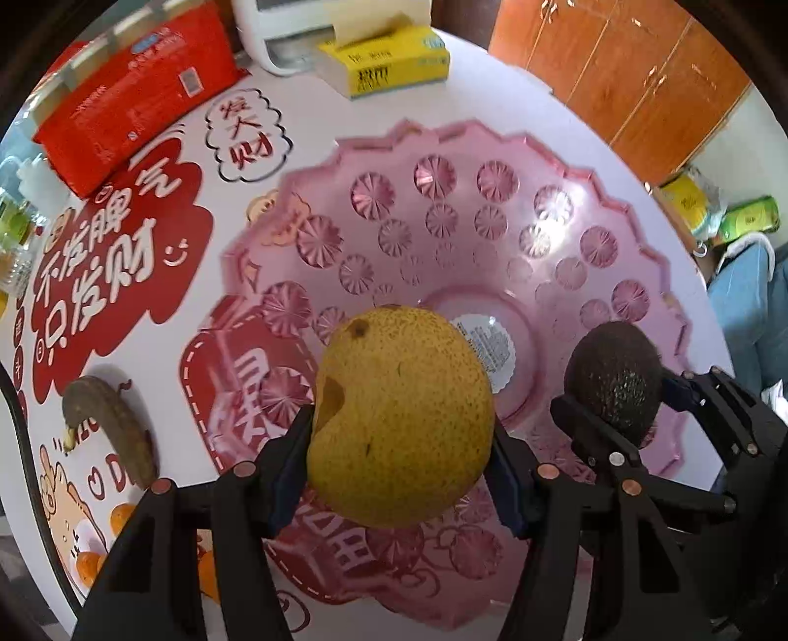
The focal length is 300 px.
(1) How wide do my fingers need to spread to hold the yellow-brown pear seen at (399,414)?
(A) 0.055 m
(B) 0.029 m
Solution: (A) 0.055 m
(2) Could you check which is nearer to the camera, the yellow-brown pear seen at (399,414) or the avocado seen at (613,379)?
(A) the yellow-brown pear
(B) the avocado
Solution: (A) the yellow-brown pear
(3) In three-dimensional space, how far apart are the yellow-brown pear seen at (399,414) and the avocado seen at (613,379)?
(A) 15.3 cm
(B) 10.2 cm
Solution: (B) 10.2 cm
